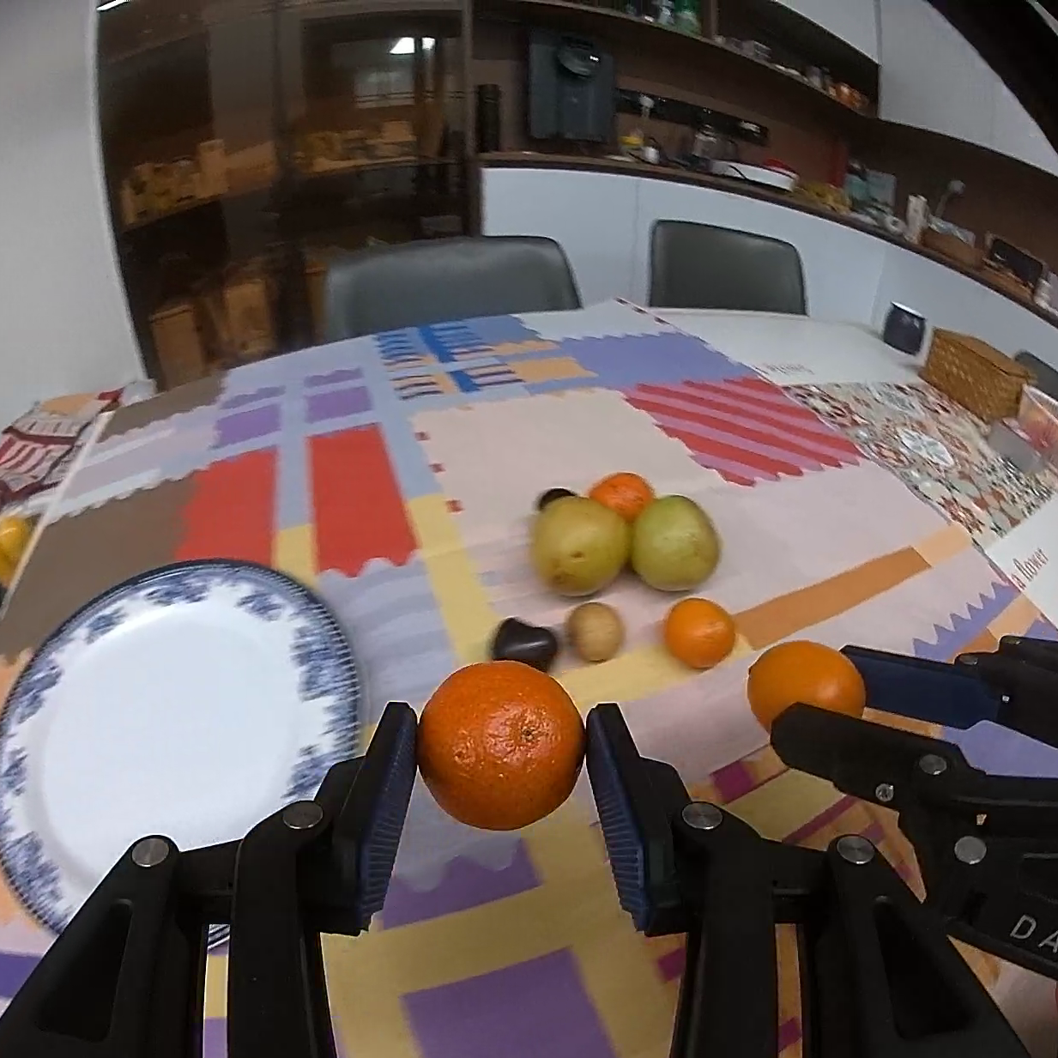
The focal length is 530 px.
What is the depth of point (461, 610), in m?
0.27
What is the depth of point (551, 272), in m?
0.68
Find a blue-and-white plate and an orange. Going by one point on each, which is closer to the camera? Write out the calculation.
Blue-and-white plate: pixel (195, 703), depth ≈ 21.7 cm
Orange: pixel (499, 737), depth ≈ 10.6 cm
Comparison: 10.6 < 21.7
Answer: orange
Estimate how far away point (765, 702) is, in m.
0.14
